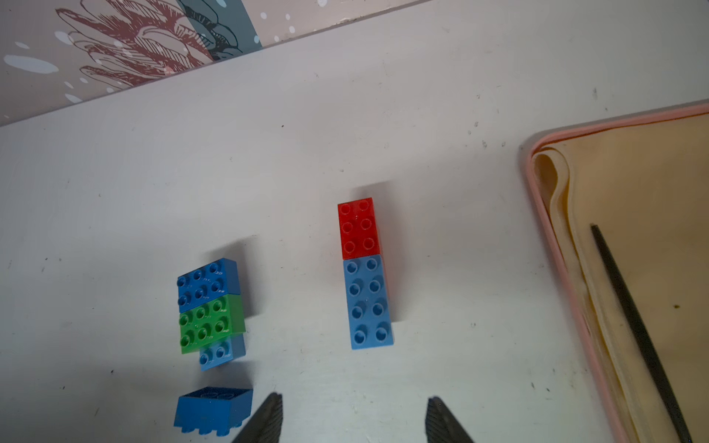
Looking at the picture, what's the actual width of the light blue brick at pixel <366, 272>?
A: 0.032 m
B: 0.058 m
C: 0.104 m
D: 0.017 m

A

How far would I have to move to get from the light blue brick at pixel <366, 272> to the pink tray at pixel <536, 153> in a straight line?
A: 0.066 m
B: 0.299 m
C: 0.109 m
D: 0.180 m

D

Compute the depth of the light blue brick at pixel <366, 272> in camera coordinates.
A: 0.116 m
B: 0.198 m

B

